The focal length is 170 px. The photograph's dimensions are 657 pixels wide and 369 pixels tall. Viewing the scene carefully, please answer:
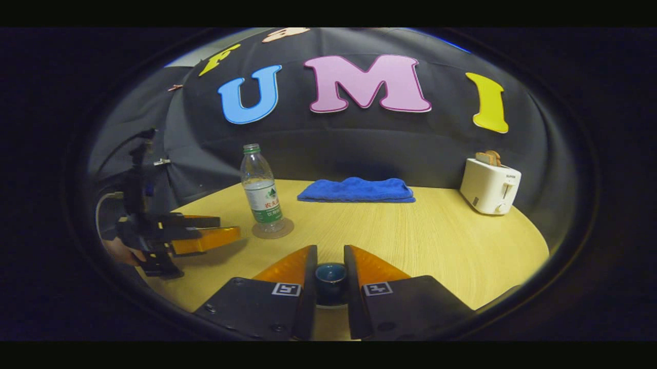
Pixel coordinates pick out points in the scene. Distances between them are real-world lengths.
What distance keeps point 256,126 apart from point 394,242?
633 millimetres

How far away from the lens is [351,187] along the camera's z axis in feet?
1.719

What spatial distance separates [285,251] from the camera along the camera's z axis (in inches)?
10.99

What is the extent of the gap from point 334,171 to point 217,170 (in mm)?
600

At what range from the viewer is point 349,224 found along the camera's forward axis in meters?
0.362

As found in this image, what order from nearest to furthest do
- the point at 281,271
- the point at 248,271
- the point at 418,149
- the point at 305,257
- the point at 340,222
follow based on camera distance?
the point at 281,271 < the point at 305,257 < the point at 248,271 < the point at 340,222 < the point at 418,149

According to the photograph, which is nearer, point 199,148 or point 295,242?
point 295,242

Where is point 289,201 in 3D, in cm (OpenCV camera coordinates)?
(-12.4, 4.6, 49.5)

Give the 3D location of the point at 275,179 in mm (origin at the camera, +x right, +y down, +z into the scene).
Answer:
(-239, -45, 698)

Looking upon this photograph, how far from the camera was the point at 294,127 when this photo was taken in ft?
1.743

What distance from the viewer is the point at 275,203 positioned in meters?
0.320

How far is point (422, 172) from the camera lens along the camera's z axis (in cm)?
50.6

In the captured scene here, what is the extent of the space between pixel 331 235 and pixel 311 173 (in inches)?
14.06

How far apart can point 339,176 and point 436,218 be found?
37.1 cm

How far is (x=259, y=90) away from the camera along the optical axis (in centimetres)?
46.8

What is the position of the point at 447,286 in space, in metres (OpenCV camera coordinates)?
(0.175, 0.165, 0.152)

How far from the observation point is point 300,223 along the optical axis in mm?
375

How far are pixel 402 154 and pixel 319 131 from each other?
289mm

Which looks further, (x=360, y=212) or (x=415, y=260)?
(x=360, y=212)

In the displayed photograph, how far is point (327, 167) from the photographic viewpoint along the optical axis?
592mm

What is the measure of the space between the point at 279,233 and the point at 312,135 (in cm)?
37.9

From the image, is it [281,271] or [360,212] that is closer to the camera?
[281,271]

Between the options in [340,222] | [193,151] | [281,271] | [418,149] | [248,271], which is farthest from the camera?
[193,151]
